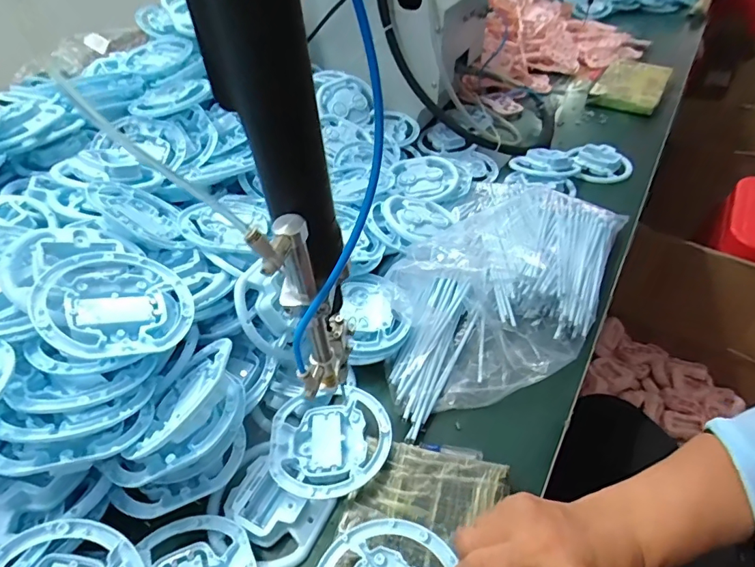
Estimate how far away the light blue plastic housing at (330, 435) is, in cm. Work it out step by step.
Endpoints: (270, 441), (392, 441)
Physical size ≈ 10.5 cm
Apparent size = 392 − 270 = 122 px
Focal length ≈ 470 px
Depth = focal length × physical size / apparent size = 470 × 10.5 / 122 = 40.5 cm
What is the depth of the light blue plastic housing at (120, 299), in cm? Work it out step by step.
Endpoints: (26, 306), (194, 306)
Physical size ≈ 12.9 cm
Apparent size = 194 − 26 = 168 px
Depth = focal length × physical size / apparent size = 470 × 12.9 / 168 = 36.1 cm
